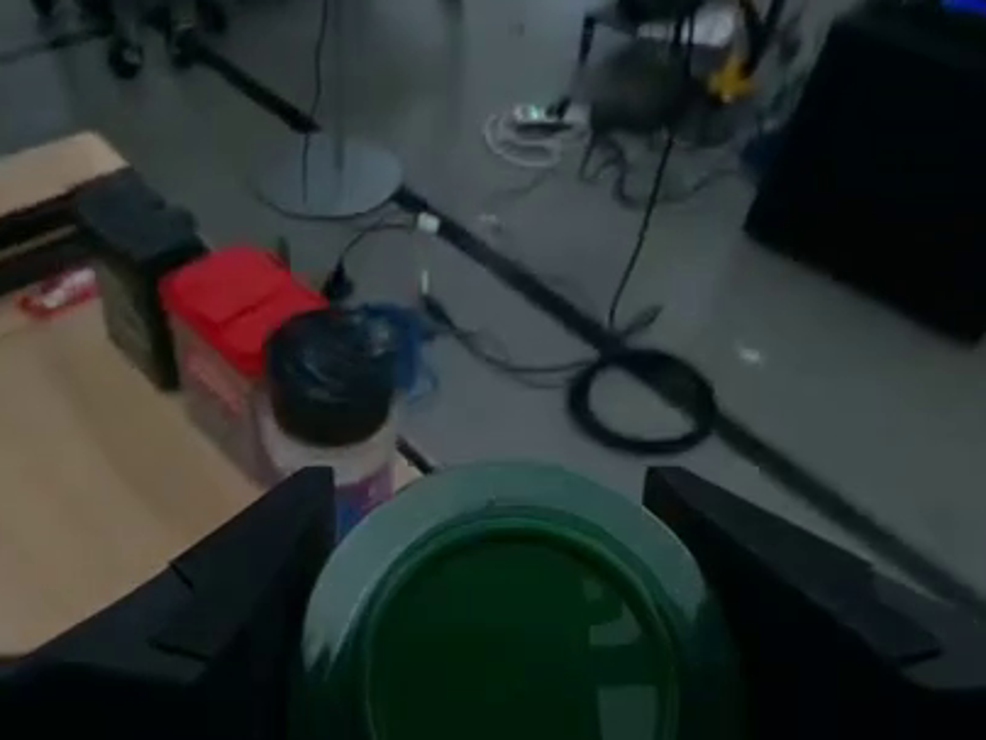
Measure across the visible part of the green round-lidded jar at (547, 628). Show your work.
Physical size ≈ 4.2 cm
Edge pixels: (303, 628), (723, 628)
Size in pixels = 723 - 303 = 420 px
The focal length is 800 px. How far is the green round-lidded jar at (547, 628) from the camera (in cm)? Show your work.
Distance = focal length × physical size / size in pixels = 800 × 4.2 / 420 = 8.0 cm
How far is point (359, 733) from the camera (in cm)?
7.3
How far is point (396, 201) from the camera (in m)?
2.074
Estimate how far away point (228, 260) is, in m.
0.331
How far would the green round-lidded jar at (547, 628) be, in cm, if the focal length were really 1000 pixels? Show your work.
Distance = focal length × physical size / size in pixels = 1000 × 4.2 / 420 = 10.0 cm
